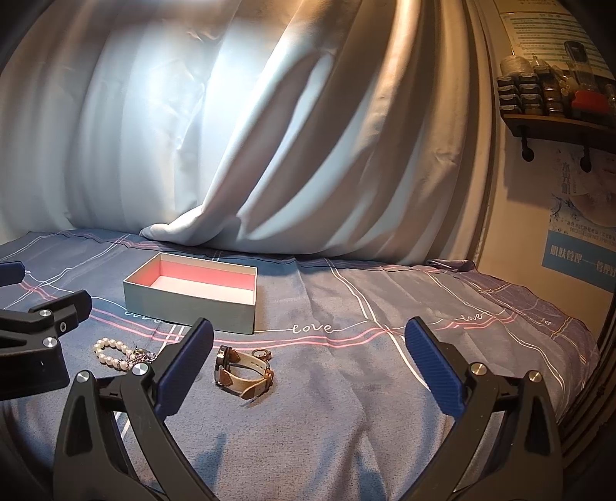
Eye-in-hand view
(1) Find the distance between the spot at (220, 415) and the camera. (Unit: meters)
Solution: Roughly 0.161 m.
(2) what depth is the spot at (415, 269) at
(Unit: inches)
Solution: Roughly 27.6 in.
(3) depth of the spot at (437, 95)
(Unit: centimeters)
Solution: That's 56.2 cm.
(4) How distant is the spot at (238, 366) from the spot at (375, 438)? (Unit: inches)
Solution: It's about 6.5 in.
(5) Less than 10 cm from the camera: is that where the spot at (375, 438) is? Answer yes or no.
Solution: No
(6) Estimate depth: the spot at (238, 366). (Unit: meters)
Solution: I'd estimate 0.238 m.
